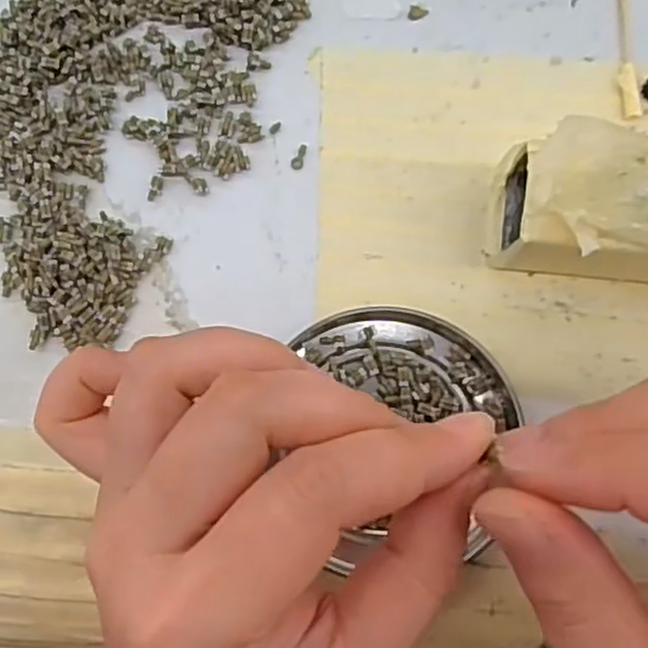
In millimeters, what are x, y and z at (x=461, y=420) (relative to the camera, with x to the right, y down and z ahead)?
(28, 21, 164)

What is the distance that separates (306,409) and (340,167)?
117 millimetres

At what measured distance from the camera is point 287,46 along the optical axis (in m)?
0.249

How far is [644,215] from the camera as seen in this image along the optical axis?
21.0cm

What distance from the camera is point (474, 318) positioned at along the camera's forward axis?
0.237 m

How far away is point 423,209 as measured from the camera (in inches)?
9.59

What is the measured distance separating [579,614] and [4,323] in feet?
0.607

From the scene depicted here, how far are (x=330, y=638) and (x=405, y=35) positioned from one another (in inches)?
7.46

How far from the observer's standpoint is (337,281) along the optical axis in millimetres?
238

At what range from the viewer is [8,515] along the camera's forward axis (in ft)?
0.707

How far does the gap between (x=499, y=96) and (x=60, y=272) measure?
0.503 ft

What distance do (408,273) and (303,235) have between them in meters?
0.036

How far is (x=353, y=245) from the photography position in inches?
9.47

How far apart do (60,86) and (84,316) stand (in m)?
0.080

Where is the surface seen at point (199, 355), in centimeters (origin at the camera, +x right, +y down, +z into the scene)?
(-2.8, 0.7, 15.6)

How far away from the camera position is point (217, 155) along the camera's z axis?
240 millimetres

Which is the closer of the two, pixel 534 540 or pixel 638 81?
pixel 534 540

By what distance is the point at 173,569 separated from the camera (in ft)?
0.461

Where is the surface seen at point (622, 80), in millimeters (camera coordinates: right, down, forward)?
(92, -77, 250)
